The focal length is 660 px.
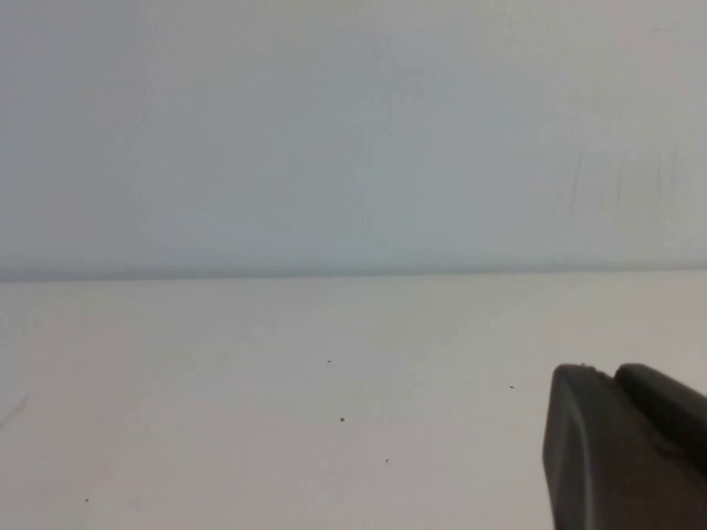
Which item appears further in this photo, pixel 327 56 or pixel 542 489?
pixel 327 56

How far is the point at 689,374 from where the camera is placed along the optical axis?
1.716 feet

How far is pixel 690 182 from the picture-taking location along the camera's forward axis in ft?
2.304

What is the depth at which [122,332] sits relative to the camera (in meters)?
0.622

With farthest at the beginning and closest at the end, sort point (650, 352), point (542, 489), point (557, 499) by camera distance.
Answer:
point (650, 352), point (542, 489), point (557, 499)

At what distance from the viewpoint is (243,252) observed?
2.357ft

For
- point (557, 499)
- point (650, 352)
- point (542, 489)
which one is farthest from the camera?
point (650, 352)

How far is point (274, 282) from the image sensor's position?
2.412 feet

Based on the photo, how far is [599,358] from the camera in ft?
1.793

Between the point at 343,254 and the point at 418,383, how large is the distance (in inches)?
9.77

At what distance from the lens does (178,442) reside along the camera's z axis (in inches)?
17.63

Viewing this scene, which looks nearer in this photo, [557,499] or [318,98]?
[557,499]

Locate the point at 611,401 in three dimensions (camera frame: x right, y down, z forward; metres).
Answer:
(0.037, 0.018, 0.094)

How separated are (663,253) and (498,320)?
24.5 cm

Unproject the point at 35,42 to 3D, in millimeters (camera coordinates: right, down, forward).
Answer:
(-291, -215, 624)

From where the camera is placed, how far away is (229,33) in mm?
625

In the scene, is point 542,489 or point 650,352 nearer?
point 542,489

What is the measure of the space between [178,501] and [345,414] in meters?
0.130

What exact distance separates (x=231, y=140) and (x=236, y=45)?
91 millimetres

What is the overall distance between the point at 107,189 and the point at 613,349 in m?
0.506

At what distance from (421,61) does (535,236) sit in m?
0.226

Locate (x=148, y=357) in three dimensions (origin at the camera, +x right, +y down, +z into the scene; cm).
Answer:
(-17.2, 7.2, 57.4)

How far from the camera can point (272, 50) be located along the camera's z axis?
24.89 inches
